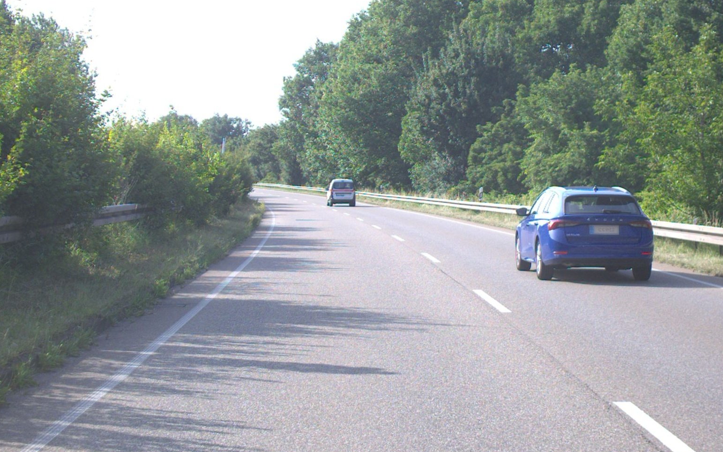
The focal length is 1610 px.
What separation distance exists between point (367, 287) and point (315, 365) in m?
9.73

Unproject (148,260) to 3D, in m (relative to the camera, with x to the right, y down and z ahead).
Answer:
(-3.19, 0.52, 24.09)

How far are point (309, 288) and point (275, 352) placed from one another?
27.6 ft

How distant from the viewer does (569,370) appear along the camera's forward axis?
13.0 metres

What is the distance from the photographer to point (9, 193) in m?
15.4

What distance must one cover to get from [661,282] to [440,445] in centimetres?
1552

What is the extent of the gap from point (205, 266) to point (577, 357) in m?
12.7

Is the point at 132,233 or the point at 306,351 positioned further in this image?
the point at 132,233

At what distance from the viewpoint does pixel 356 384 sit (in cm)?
1202

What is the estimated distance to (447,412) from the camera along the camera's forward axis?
10680 millimetres

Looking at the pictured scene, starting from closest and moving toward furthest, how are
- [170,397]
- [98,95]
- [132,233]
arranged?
[170,397], [98,95], [132,233]

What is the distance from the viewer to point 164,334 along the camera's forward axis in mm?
15906

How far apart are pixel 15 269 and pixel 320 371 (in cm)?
472

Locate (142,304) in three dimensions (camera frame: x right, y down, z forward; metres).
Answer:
(-2.46, 0.88, 18.08)

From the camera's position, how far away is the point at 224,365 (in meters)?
13.3

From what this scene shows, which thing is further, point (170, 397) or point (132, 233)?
point (132, 233)

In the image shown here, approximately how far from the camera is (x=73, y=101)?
20.0 metres

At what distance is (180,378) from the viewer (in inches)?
485

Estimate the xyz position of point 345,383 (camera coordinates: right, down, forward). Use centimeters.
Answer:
(-12, 118, 1208)

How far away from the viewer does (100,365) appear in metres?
13.2

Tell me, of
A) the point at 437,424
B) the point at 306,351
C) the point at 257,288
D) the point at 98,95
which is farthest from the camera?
the point at 257,288

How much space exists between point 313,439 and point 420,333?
665 cm

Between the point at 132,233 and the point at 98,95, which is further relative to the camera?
the point at 132,233
